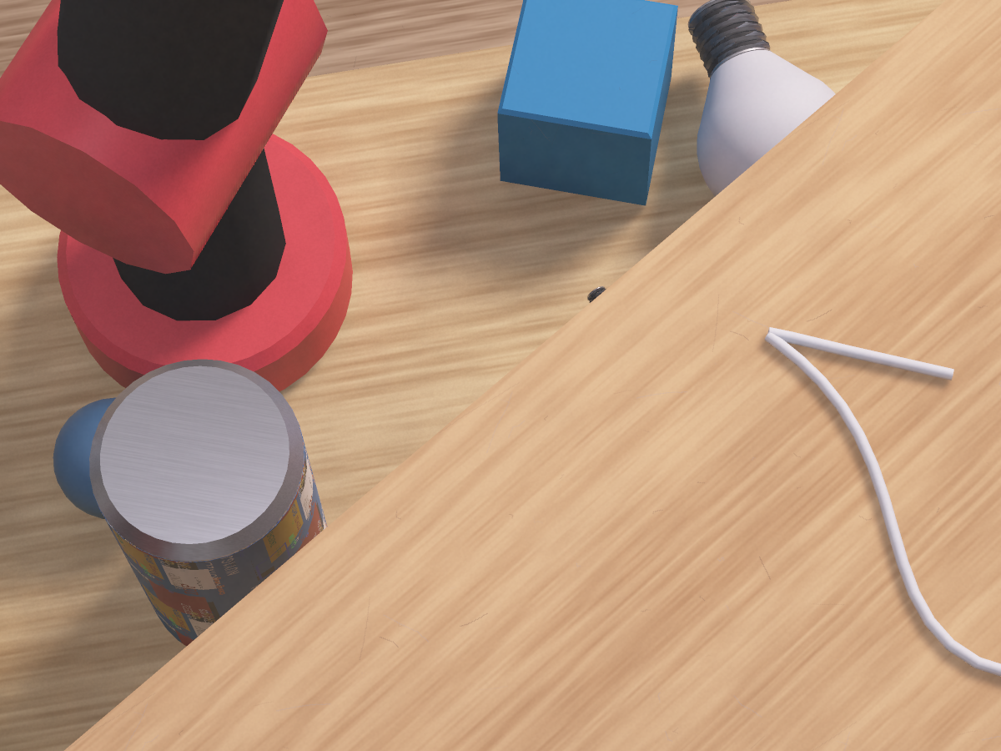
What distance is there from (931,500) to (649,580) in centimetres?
7.9

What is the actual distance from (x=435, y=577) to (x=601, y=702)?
5.5 cm

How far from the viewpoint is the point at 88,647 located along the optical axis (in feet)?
2.689

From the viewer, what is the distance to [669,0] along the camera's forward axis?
6.122ft

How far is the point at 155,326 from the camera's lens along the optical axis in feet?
2.714

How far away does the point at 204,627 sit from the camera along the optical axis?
774mm

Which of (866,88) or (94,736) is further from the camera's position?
(866,88)

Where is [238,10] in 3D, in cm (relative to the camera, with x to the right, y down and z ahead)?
(-6.8, -9.5, 61.1)

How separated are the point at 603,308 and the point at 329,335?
0.219m

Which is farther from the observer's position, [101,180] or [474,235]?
[474,235]

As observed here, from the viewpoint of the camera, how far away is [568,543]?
0.624 meters

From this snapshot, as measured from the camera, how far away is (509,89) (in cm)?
83.7

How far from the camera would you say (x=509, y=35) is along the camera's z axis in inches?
73.10

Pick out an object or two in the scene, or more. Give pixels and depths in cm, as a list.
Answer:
- block (586, 96): 83.5 cm

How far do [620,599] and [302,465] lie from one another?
0.458ft

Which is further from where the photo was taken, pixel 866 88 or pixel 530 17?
pixel 530 17

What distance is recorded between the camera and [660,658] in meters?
0.611

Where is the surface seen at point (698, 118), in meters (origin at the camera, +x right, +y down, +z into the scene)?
(0.076, -0.098, 0.894)
